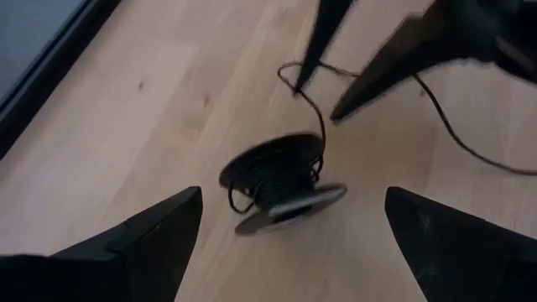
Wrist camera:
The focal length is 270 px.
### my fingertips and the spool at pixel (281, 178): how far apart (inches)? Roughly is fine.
From the end effector fingertips to the spool at pixel (281, 178) it is 2 inches.

